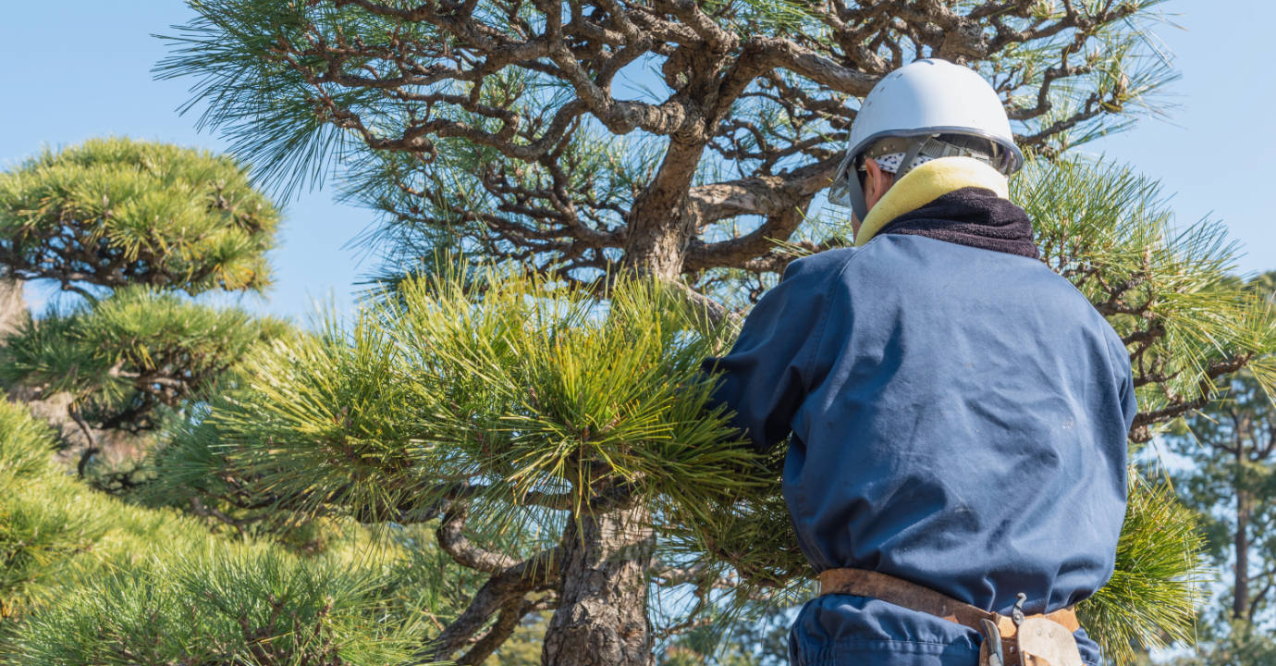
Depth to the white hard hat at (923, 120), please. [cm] 161.0
